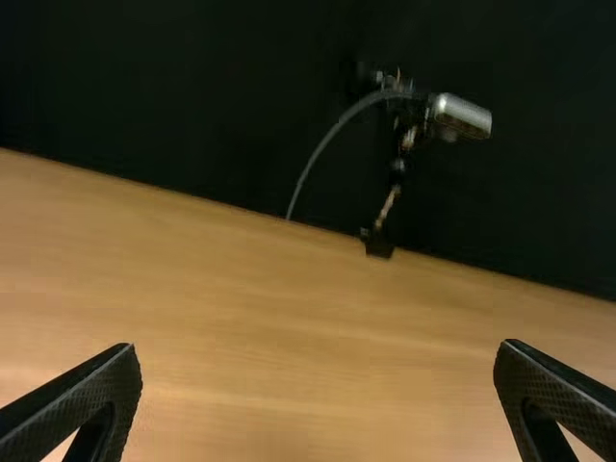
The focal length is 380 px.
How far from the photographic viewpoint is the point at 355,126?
0.666m

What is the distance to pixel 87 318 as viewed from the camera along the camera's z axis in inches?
13.78

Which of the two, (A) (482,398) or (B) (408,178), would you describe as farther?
(B) (408,178)

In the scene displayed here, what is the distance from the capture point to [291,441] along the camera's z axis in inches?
12.41

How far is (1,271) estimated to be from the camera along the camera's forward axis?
1.188 ft

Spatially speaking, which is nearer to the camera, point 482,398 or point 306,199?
point 482,398

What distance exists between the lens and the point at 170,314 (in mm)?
388

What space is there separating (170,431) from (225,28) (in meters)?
0.527

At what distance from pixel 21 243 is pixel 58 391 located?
433 mm

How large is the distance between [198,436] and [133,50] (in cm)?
52.9

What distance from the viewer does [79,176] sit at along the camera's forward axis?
549 mm

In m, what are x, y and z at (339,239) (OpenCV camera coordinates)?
(0.048, 0.017, 0.656)

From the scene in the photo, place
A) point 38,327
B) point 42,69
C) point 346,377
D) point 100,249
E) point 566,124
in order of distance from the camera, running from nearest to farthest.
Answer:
point 38,327 < point 346,377 < point 100,249 < point 42,69 < point 566,124

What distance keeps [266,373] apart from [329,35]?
1.621 ft

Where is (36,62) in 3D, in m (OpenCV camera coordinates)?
(-0.402, -0.244, 0.544)

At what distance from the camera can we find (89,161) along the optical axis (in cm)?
62.3

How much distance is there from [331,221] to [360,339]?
0.330 m

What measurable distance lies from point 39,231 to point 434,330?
1.669ft

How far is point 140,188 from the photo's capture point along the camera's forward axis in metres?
0.578

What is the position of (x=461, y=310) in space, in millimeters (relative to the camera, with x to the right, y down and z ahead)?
(236, 128, 589)

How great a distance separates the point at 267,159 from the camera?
0.660m

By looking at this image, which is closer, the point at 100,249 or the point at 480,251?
the point at 100,249

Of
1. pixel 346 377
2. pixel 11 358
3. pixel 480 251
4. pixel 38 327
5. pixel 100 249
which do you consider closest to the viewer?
pixel 11 358
